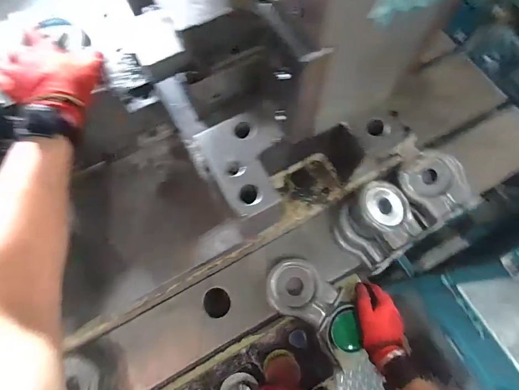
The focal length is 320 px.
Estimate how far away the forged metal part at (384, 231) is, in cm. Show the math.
Edges: (342, 247), (400, 189)
Physical size ~ 14.7 cm
Size in the image = sqrt((400 - 342)**2 + (247 - 189)**2) = 82 px
Distance = focal length * physical size / size in the image = 320 * 14.7 / 82 = 57.4 cm
